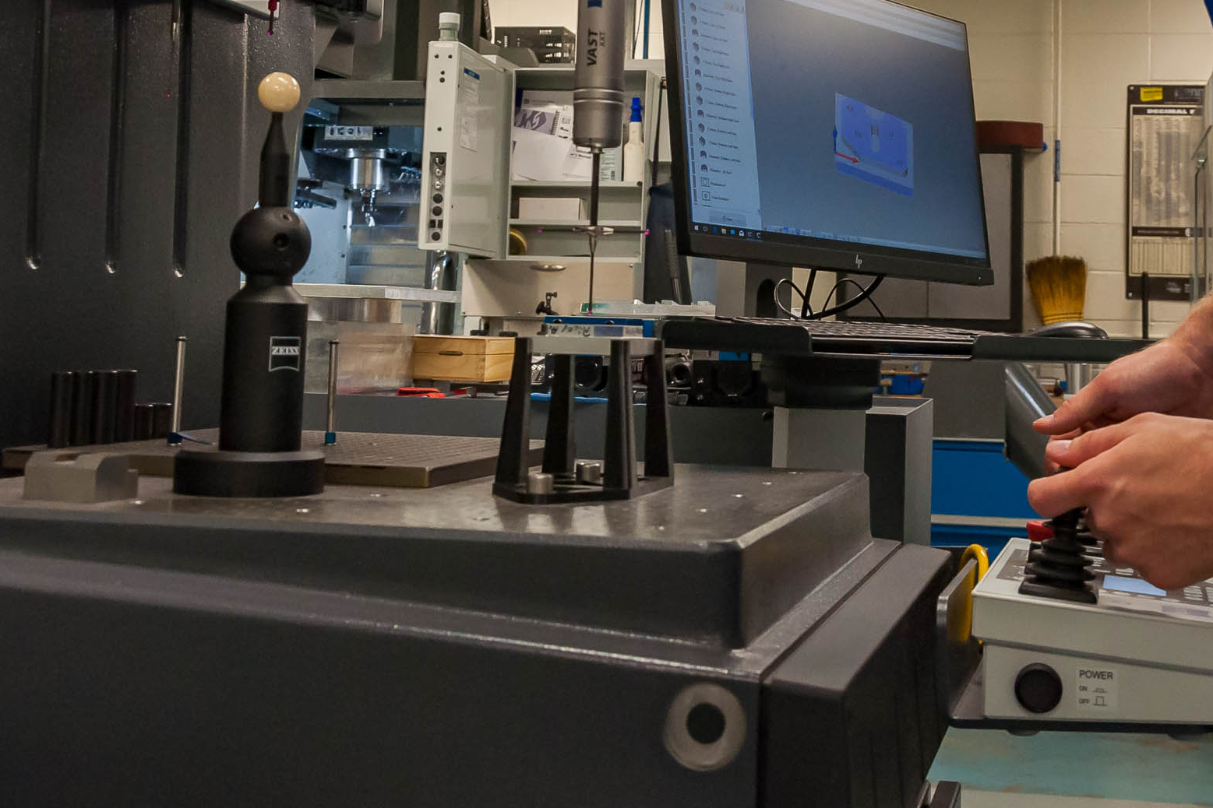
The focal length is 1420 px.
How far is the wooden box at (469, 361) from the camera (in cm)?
219.1
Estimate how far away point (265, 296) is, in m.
0.695
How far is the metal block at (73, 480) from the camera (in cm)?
63.6
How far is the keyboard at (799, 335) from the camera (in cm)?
129.1
